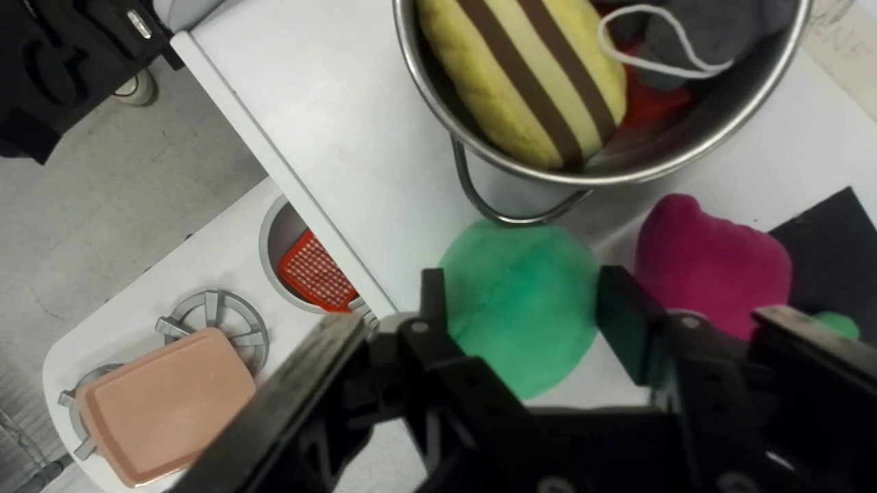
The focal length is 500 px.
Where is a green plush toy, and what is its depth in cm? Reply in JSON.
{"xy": [519, 328], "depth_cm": 15.7}
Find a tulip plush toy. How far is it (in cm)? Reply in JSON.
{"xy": [712, 270], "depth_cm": 17.2}
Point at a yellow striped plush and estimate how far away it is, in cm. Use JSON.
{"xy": [527, 90], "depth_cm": 15.8}
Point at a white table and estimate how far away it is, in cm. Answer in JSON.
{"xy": [328, 123], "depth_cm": 21.5}
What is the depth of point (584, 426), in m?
0.093
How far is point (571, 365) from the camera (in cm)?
16.7
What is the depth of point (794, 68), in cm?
19.9
